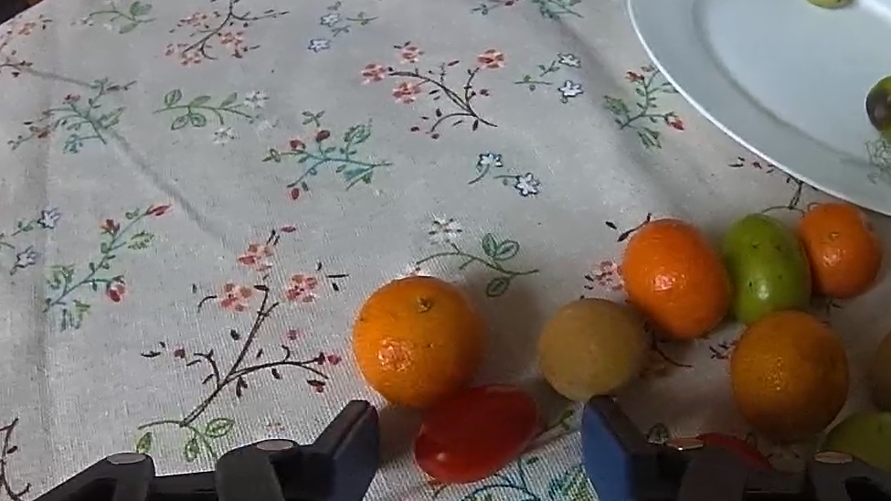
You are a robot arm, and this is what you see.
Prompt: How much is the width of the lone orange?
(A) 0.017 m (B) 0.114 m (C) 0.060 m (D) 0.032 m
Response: D

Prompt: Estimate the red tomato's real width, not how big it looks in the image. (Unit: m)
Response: 0.020 m

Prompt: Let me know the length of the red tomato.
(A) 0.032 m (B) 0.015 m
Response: A

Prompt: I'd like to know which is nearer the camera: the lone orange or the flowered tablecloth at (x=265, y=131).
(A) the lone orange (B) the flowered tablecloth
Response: A

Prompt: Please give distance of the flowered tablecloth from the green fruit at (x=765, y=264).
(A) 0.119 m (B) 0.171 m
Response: B

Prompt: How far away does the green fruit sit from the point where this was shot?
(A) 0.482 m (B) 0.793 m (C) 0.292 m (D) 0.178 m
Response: D

